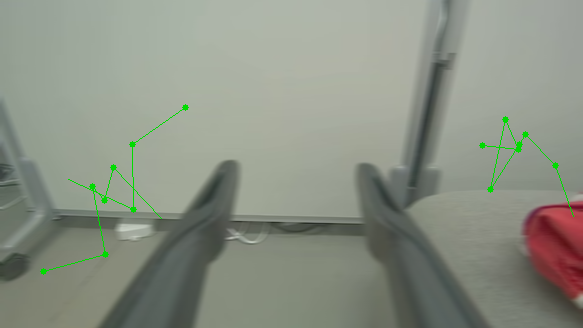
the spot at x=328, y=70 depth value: 62 cm
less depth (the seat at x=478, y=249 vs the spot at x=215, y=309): The seat at x=478, y=249
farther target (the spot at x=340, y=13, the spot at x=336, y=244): The spot at x=336, y=244
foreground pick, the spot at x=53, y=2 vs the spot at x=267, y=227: The spot at x=53, y=2
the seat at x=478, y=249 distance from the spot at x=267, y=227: 63 cm
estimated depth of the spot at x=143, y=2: 58 cm
